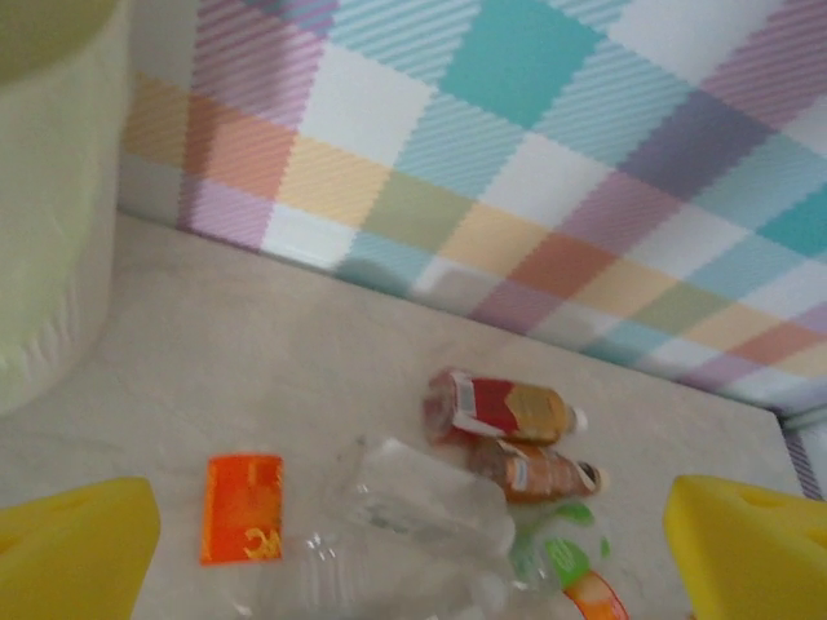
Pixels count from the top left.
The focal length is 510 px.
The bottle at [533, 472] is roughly six centimetres across.
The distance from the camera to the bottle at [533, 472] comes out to forty-eight centimetres.
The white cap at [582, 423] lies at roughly fifty-six centimetres from the camera.
